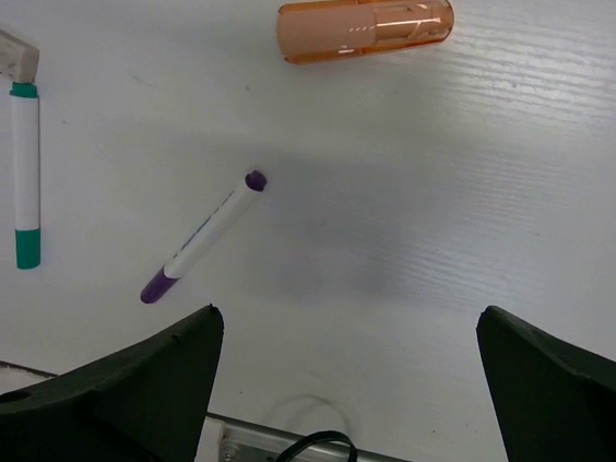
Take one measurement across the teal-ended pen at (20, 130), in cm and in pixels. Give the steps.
Real span ≈ 14.5 cm
Opposite edges: (19, 38), (22, 268)
Span in the image = √((22 − 19)² + (268 − 38)²) = 230 px
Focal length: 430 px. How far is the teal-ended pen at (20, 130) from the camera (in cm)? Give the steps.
Depth = focal length × real span / span in the image = 430 × 14.5 / 230 = 27.1 cm
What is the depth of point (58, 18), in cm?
23.2
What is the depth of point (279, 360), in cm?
29.8
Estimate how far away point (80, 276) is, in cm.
29.5
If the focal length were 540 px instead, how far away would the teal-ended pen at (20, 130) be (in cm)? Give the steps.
Depth = focal length × real span / span in the image = 540 × 14.5 / 230 = 34.0 cm
